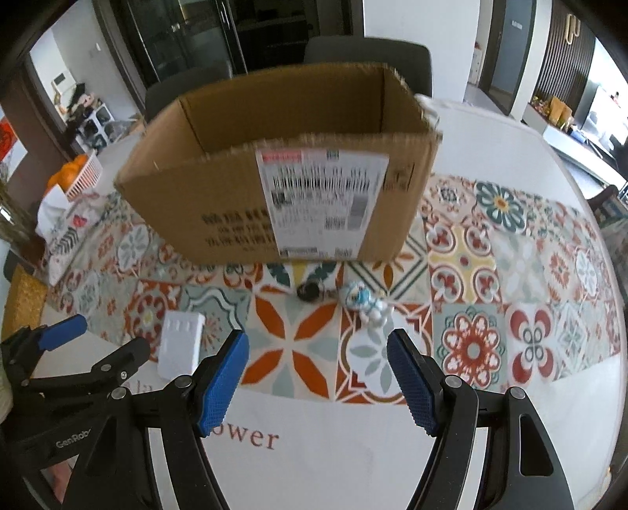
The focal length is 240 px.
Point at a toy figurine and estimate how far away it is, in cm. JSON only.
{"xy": [354, 294], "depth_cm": 20.9}
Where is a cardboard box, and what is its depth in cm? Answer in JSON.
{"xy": [258, 162], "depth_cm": 12.6}
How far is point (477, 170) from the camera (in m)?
0.300
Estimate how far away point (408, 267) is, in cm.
24.2
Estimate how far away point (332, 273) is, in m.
0.248
